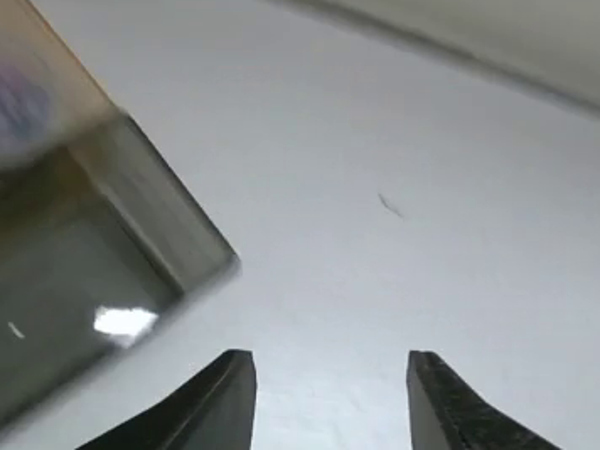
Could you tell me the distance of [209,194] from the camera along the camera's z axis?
1.155ft

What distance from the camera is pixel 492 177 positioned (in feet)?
1.386

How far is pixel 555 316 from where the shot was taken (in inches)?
15.45

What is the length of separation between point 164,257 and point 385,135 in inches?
6.32

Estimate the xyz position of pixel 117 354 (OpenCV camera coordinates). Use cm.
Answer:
(-8.2, 5.9, 30.1)

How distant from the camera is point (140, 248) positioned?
1.064ft

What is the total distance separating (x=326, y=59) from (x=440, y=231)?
0.418 feet

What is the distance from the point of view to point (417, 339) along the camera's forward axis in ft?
1.165

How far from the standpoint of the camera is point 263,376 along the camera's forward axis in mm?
320

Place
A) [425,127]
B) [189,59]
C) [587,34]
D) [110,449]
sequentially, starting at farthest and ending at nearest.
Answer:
[587,34] > [425,127] > [189,59] > [110,449]

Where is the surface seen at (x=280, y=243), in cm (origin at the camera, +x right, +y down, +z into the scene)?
(-1.0, 1.0, 35.3)

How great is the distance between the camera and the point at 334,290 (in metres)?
0.352

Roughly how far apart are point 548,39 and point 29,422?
1.311ft

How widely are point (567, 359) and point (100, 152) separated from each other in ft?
0.934

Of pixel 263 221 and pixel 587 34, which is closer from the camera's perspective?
pixel 263 221

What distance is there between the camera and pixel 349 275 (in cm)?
35.8

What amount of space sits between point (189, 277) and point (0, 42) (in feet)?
0.407

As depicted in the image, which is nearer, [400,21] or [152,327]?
[152,327]

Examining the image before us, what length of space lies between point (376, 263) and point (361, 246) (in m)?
0.013

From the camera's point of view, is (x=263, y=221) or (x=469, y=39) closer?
(x=263, y=221)

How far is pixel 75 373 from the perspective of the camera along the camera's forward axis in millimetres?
291

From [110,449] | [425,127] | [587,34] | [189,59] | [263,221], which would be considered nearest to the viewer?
[110,449]

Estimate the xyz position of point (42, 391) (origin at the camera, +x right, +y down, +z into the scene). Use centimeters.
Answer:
(-10.9, 7.1, 28.4)
